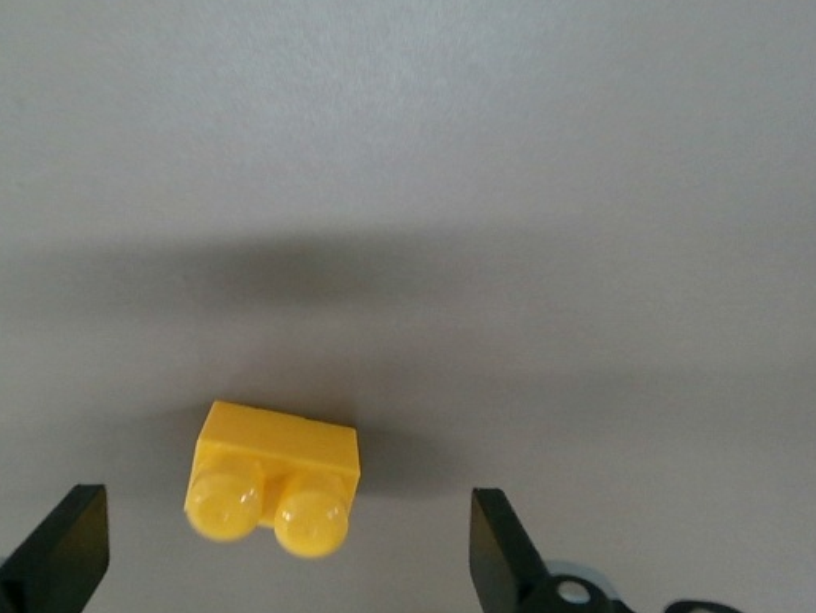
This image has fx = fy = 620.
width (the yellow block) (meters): 0.06
